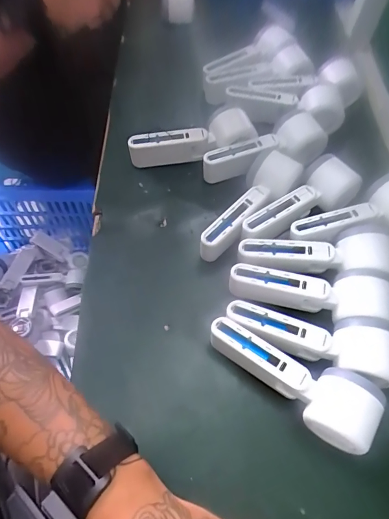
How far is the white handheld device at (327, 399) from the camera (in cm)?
35.6
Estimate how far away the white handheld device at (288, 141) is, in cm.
50.4
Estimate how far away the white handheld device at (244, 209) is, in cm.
44.7
